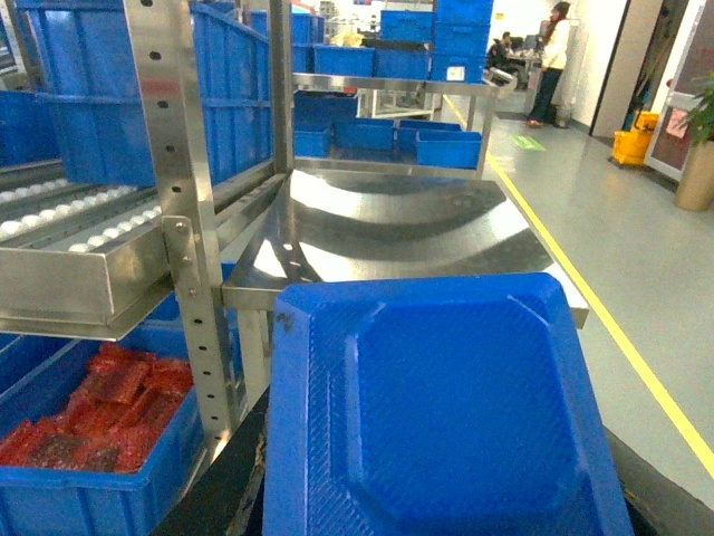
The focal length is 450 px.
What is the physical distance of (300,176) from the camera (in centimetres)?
115.7

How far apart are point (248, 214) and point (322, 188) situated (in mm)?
293

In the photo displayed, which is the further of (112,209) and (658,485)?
(112,209)

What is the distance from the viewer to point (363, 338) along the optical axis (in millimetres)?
64

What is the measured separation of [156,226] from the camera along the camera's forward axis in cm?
55.9

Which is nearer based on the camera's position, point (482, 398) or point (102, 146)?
point (482, 398)

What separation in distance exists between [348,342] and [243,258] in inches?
28.03

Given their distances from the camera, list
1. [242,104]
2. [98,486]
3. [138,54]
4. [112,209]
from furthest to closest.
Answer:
[242,104] → [112,209] → [98,486] → [138,54]

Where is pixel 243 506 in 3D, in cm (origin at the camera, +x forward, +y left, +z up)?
(6.1, 1.7, -3.1)

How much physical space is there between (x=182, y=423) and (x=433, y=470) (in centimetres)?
84.9

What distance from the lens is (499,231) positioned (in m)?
0.900

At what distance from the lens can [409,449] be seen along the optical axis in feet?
0.201

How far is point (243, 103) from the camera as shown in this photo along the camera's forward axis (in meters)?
1.012

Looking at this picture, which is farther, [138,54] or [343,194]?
[343,194]

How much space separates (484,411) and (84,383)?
3.809 feet

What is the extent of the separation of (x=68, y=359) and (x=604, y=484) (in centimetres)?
117.3

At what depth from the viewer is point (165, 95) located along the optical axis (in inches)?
19.58

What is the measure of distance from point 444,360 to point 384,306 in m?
0.011

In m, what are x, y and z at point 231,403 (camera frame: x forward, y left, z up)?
(0.748, 0.225, -0.208)

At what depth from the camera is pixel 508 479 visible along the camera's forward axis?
0.061 m

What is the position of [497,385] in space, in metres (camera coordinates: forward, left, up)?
(0.064, -0.018, -0.015)

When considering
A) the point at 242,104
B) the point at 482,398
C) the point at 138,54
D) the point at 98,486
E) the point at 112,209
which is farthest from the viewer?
the point at 242,104

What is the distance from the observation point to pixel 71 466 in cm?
79.1
